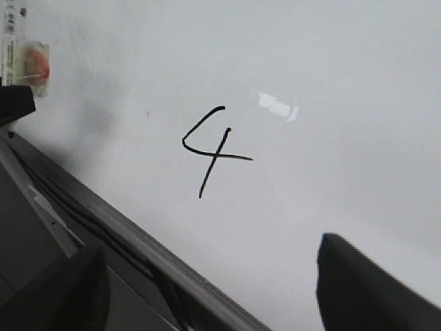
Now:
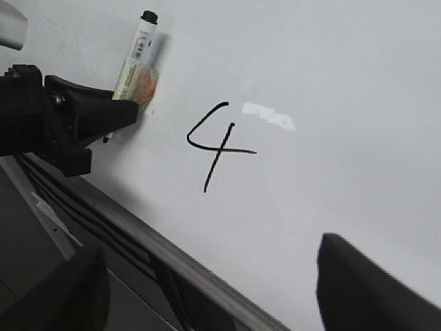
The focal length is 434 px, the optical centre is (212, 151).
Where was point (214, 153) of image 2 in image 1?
[210, 158]
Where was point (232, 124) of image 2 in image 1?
[228, 129]
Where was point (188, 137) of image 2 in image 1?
[184, 141]
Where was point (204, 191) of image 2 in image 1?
[199, 197]
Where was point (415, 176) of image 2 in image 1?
[414, 190]
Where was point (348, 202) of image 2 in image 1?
[344, 213]
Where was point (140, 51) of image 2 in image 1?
moved
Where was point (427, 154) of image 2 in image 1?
[426, 167]
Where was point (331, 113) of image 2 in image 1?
[328, 121]
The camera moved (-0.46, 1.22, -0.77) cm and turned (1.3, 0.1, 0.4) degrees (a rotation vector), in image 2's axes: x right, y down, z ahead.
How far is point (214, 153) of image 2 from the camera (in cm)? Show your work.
In image 1: (210, 158)
Lens distortion: small
Without the rotation = (210, 158) rotated by (-1.3, -0.1, -0.4) degrees = (209, 168)
Disparity in y = 168 - 153 = 15 px
Pixels from centre = 168 - 151 = 17 px
Depth = (focal length * move down - pixels from centre * move ahead) / disparity = (434 * 1.22 - 17 * (-0.77)) / 15 = (529.48 - (-13.09)) / 15 = 542.57 / 15 = 36.2 cm
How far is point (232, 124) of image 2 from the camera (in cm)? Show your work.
In image 1: (228, 129)
Lens distortion: small
Without the rotation = (228, 129) rotated by (-1.3, -0.1, -0.4) degrees = (227, 139)
Disparity in y = 139 - 124 = 15 px
Pixels from centre = 139 - 151 = -12 px
Depth = (focal length * move down - pixels from centre * move ahead) / disparity = (434 * 1.22 - (-12) * (-0.77)) / 15 = (529.48 - 9.24) / 15 = 520.24 / 15 = 34.7 cm
